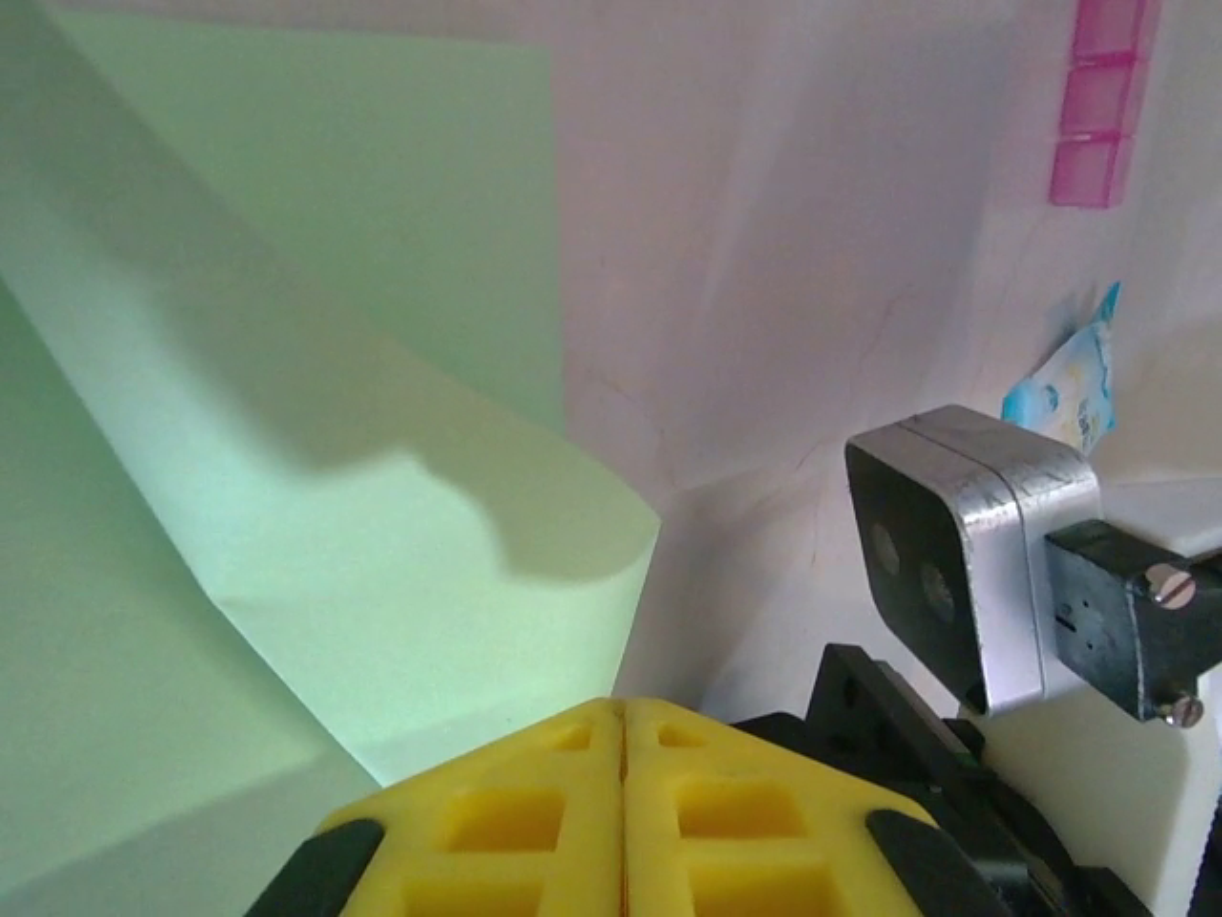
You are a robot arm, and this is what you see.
How far should the jaws open to grab the small pink block located at column 1089, row 167? [cm]
Best guess: 3.1 cm.

Need the farther of the paper located at column 430, row 564 and the small pink block located at column 1089, row 167 from the camera.
The small pink block, it's more distant.

